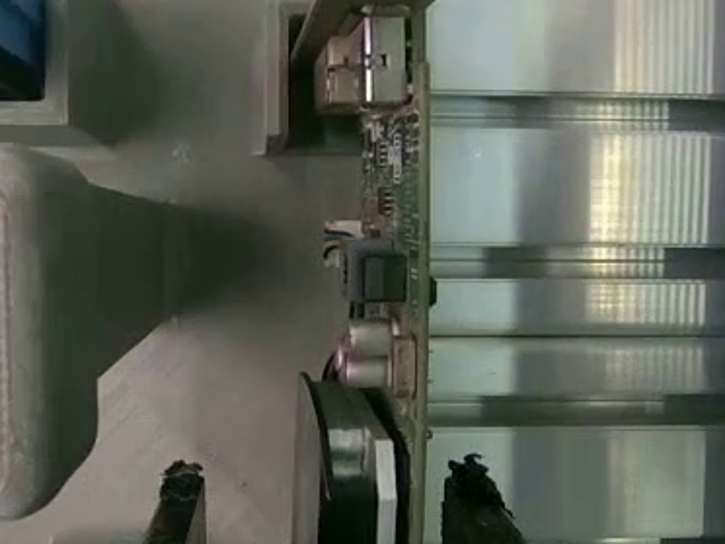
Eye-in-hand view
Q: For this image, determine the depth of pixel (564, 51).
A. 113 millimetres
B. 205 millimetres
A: B. 205 millimetres
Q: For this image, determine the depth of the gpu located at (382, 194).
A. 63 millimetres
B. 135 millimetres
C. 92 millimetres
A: B. 135 millimetres
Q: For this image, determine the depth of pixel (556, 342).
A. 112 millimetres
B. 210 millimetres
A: B. 210 millimetres
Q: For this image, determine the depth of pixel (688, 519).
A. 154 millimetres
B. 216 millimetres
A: B. 216 millimetres
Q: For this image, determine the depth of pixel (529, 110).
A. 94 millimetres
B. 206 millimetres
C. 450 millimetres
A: B. 206 millimetres
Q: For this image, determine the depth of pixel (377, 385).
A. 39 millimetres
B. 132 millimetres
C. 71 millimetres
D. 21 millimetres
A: B. 132 millimetres
